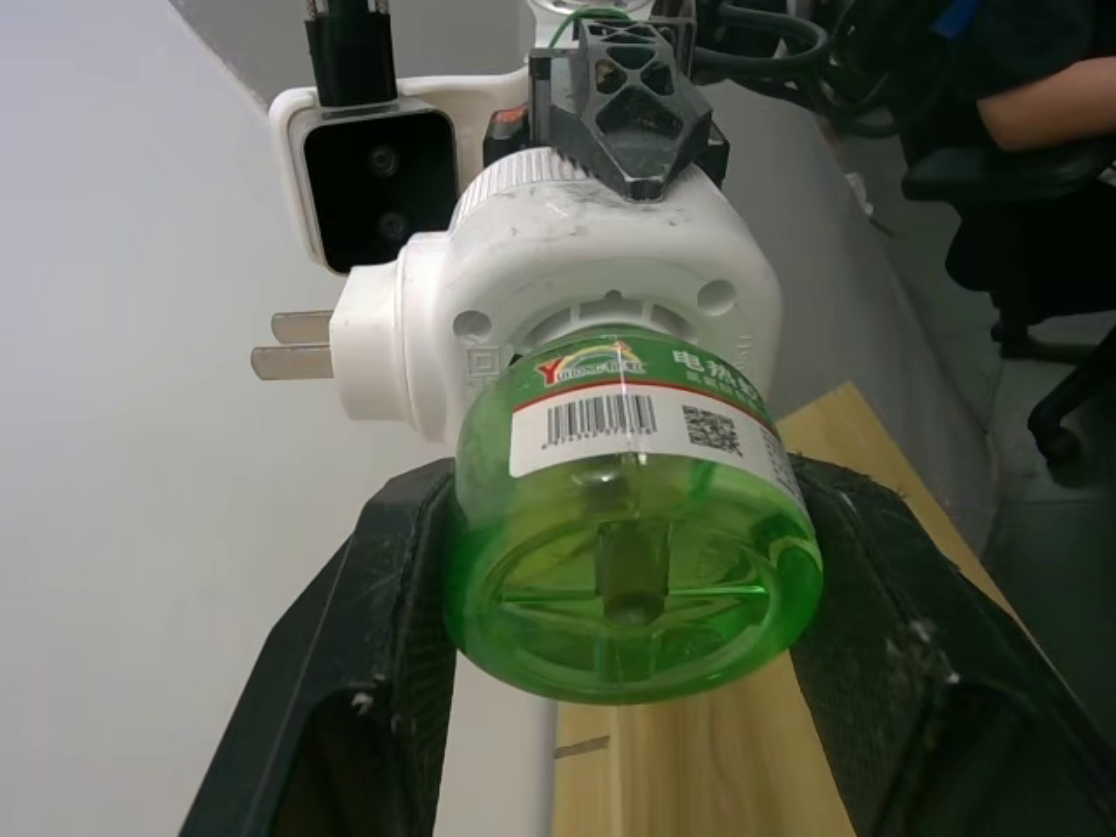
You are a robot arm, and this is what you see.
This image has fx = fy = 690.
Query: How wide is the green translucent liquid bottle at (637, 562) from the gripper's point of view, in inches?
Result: 1.5
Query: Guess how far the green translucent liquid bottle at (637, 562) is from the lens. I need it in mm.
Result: 73
